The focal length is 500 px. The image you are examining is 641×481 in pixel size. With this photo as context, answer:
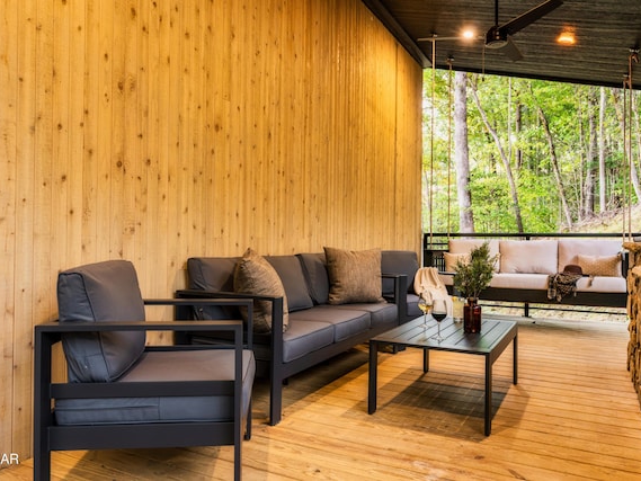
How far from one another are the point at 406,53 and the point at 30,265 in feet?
18.0

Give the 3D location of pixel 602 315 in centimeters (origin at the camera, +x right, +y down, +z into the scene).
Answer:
(527, 141, 918)

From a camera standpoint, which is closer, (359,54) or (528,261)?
(359,54)

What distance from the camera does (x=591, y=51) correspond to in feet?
17.9

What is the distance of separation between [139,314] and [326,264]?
2158 millimetres

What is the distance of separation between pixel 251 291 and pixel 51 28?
158 cm

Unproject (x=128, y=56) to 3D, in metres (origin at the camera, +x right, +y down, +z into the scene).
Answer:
(-1.01, -0.97, 2.63)

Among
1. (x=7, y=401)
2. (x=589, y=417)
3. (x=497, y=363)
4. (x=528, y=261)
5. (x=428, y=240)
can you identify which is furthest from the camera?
(x=428, y=240)

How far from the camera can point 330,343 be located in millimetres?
3120

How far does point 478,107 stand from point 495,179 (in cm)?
177

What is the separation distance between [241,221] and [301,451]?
1735 mm

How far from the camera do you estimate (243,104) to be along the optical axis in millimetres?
3492

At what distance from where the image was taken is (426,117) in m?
12.5

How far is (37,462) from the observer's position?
5.49ft

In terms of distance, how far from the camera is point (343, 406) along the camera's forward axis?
287cm

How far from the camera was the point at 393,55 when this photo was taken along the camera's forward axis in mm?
6048

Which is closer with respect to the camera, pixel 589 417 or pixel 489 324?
pixel 589 417

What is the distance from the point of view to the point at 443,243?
7.22 m

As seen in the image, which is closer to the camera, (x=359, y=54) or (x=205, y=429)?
(x=205, y=429)

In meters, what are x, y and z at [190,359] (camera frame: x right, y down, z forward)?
(-0.54, 0.50, 2.08)

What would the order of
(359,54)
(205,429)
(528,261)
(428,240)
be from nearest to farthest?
(205,429) < (359,54) < (528,261) < (428,240)

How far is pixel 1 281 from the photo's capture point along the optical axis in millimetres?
2066

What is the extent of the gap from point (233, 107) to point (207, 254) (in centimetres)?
102
